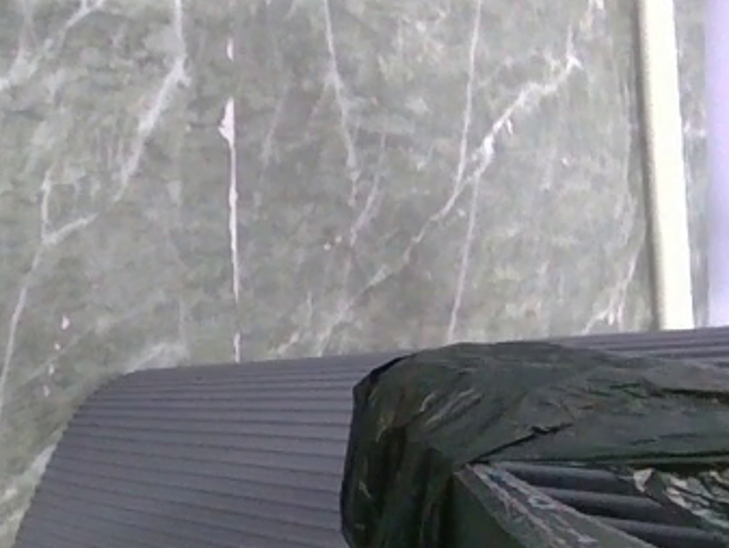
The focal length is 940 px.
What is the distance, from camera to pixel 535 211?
0.691m

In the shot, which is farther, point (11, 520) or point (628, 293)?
point (628, 293)

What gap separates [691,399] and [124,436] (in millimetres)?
232

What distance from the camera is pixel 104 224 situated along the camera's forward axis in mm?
401

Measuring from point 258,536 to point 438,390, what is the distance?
0.445ft

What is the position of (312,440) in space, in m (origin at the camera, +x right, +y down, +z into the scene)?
(-0.017, 0.052, 0.292)

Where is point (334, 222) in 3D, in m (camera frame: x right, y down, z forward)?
(-0.019, -0.028, 0.522)

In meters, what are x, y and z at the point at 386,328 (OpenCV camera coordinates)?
(0.010, 0.032, 0.554)

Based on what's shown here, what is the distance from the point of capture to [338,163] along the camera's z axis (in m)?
0.528

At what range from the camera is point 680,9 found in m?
0.909

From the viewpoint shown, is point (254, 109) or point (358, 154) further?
point (358, 154)

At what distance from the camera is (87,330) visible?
1.281ft

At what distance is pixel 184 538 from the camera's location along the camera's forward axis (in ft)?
0.968

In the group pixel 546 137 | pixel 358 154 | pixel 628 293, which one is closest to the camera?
pixel 358 154

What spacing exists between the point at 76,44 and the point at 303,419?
0.664ft

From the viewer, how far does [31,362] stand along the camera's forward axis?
36.7 centimetres

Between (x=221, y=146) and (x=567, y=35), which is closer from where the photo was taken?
(x=221, y=146)

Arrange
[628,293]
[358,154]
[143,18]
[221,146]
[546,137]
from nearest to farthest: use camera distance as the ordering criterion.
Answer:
[143,18]
[221,146]
[358,154]
[546,137]
[628,293]

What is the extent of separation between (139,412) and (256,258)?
139mm

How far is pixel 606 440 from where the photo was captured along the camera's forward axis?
0.166 metres

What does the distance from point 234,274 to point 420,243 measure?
0.158 m

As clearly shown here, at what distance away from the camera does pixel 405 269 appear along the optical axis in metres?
0.571

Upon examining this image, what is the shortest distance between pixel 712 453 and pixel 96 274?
288 millimetres
